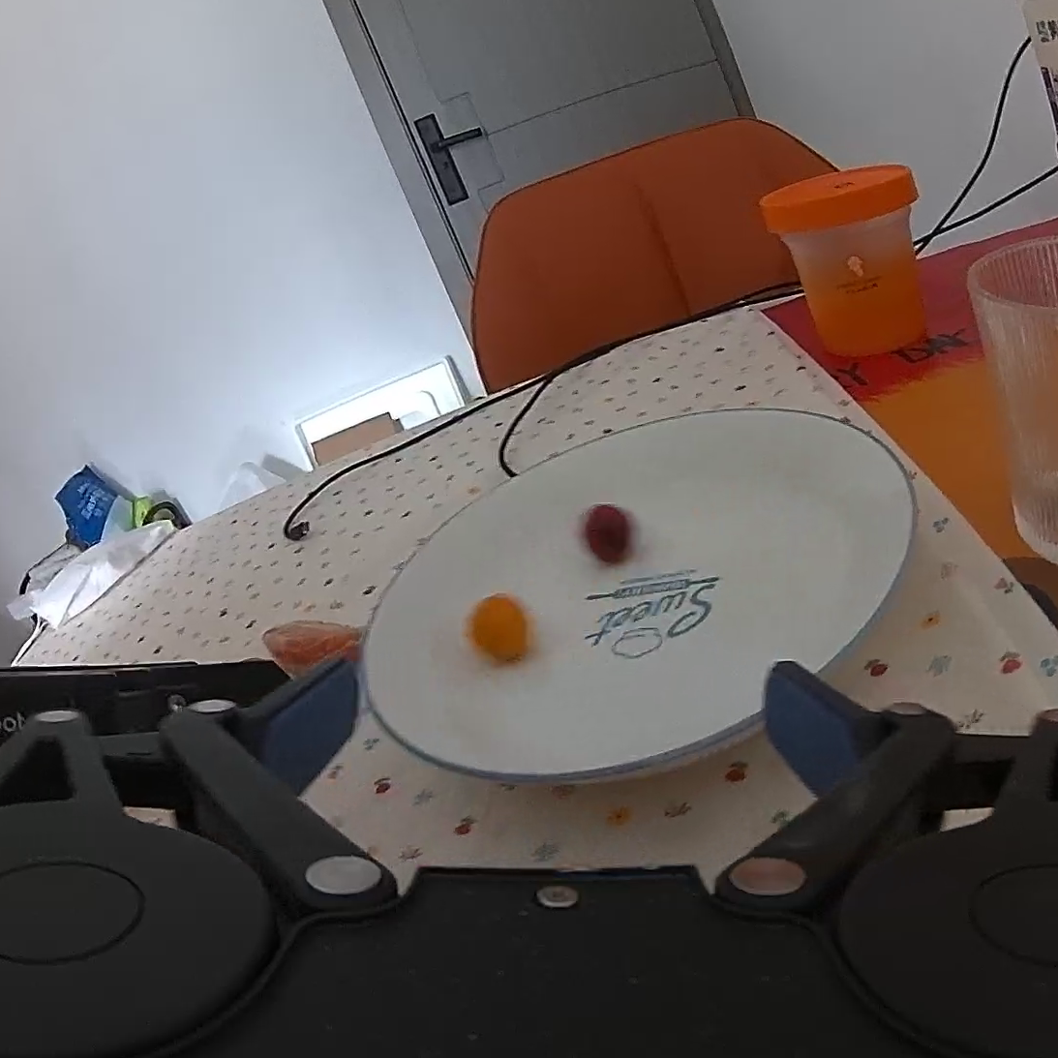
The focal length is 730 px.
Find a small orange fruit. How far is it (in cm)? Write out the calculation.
Position in the image: (497, 626)
Opposite edges: (498, 594), (498, 661)
Apparent size = 661 - 594 = 67 px
Real size ≈ 2.6 cm
Depth = focal length · real size / apparent size = 730 · 2.6 / 67 = 28.3 cm
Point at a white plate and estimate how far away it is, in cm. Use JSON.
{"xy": [770, 522], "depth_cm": 28.2}
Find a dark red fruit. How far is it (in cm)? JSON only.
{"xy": [610, 530], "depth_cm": 30.6}
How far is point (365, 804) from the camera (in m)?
0.24
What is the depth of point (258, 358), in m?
1.82
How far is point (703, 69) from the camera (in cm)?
155.6
